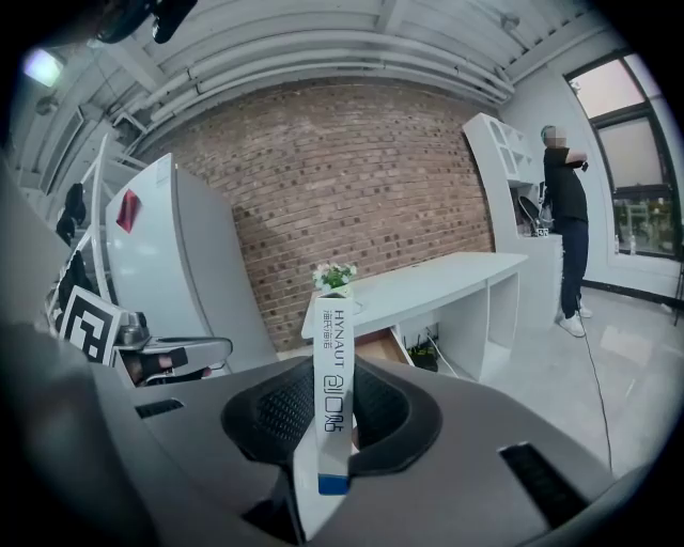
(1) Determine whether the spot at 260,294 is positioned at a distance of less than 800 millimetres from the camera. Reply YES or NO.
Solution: NO.
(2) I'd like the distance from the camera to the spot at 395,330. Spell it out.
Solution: Six hundred four millimetres.
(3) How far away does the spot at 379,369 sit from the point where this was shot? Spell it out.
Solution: Seventy-nine millimetres.
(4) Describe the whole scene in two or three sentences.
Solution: A wide fisheye view shows a gripper in a bright room with a brick wall, a white desk and a bunch of white flowers with green leaves. A tall, pale cabinet-like unit with a red item on it stands on the left. On the right, someone in dark clothes stands near a large dark-framed window and white shelving.
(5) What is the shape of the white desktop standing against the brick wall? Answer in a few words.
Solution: Long and rectangular
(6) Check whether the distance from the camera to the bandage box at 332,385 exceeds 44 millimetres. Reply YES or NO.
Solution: YES.
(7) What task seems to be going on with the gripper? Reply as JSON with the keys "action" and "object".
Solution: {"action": "holding or moving", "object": "slim white box with HYNAUT printed on it"}
